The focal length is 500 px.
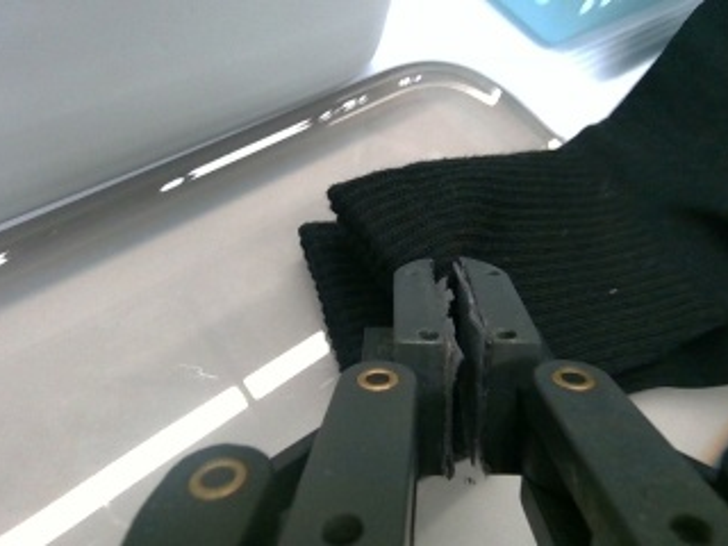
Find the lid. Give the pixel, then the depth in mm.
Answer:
[142,342], 134 mm

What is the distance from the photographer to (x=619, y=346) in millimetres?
119

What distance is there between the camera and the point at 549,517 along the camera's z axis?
66mm

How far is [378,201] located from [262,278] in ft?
0.159

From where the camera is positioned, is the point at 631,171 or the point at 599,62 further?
the point at 599,62

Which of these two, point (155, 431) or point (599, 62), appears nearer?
point (155, 431)

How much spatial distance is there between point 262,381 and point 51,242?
0.072m

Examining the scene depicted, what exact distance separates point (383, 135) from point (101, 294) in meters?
0.105

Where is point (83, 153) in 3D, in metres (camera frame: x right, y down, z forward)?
(-0.075, -0.032, 0.137)

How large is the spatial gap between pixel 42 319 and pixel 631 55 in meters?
0.259

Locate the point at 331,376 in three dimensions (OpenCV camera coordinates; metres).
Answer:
(-0.008, 0.027, 0.132)

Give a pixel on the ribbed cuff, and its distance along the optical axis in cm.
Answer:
[392, 240], 11.1 cm

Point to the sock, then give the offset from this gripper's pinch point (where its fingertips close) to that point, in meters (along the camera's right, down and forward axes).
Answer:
[651,228], offset (0.076, -0.022, 0.041)

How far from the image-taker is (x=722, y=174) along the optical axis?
170mm

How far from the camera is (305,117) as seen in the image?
0.580 feet

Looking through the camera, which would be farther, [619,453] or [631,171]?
[631,171]

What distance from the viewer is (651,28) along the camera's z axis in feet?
0.788

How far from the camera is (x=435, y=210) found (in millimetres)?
120

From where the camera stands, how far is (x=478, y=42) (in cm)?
21.6

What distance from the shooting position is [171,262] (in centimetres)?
14.6
